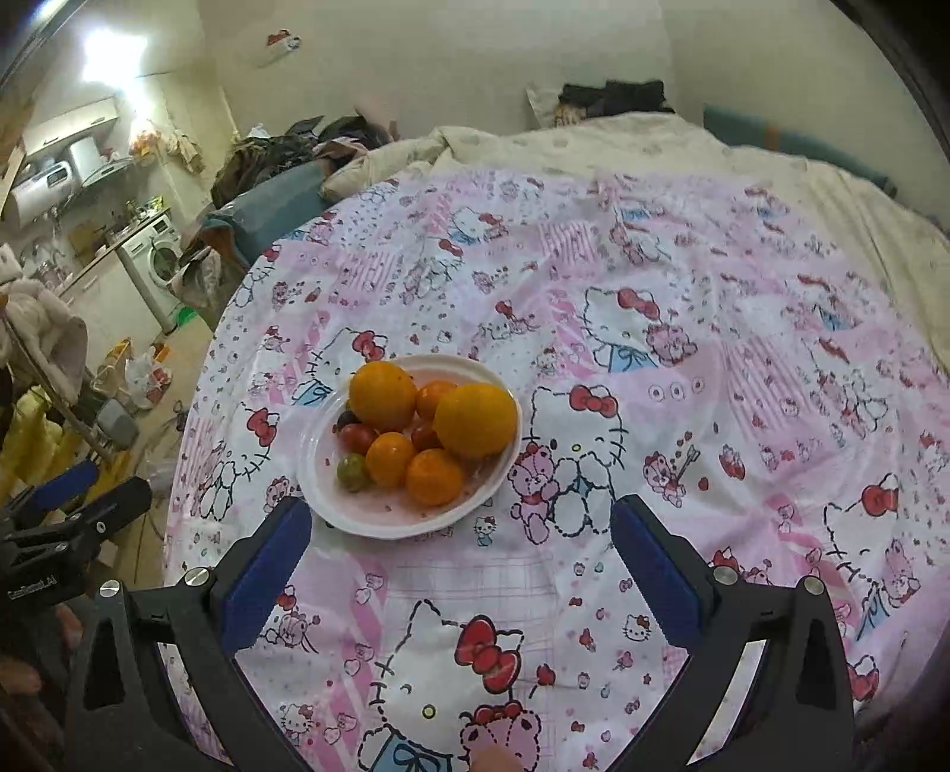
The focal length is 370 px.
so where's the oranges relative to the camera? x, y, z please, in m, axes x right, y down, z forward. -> 0.011, 0.017, 0.259
